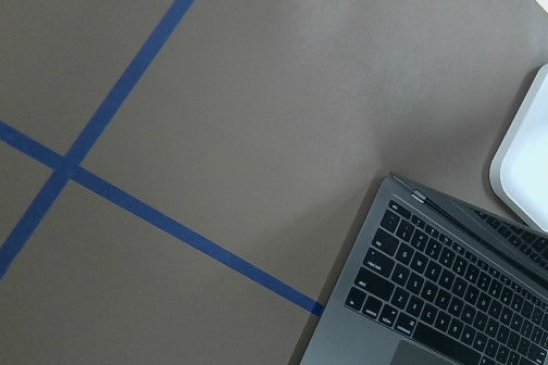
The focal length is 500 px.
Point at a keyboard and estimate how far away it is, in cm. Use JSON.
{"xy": [421, 284], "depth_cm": 46.7}
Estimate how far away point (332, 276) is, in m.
0.424
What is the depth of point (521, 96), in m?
0.539
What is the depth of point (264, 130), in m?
0.386
